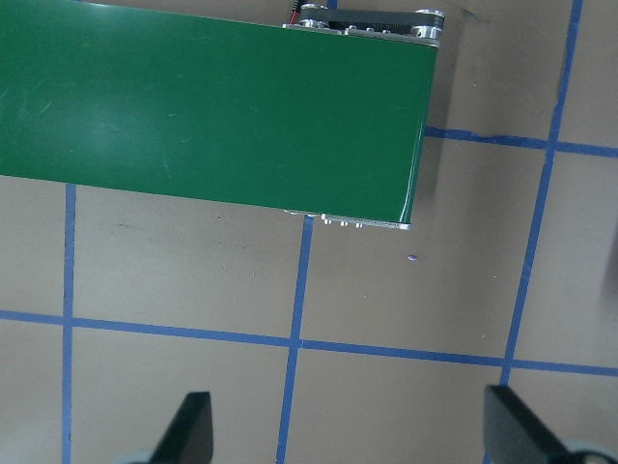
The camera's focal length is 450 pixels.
[request] Tell me if point (303,240) is nearer to the camera than 900 mm. Yes or no?
[reply] Yes
[request] Say how far point (244,92) is from point (539,278). Roughly is fine.
[reply] The distance of point (244,92) from point (539,278) is about 360 mm.
[request] camera to point (244,92) distance pls
Roughly is fine.
[reply] The distance from the camera to point (244,92) is 372 mm.
[request] How far away from the viewer does point (148,32) sit? Roughly is fine.
[reply] Along the camera's viewing axis, point (148,32) is 363 mm out.
[request] Which object lies further away from the lens, point (85,120) or point (539,278)?
[reply] Of point (85,120) and point (539,278), the camera is farther from point (539,278).
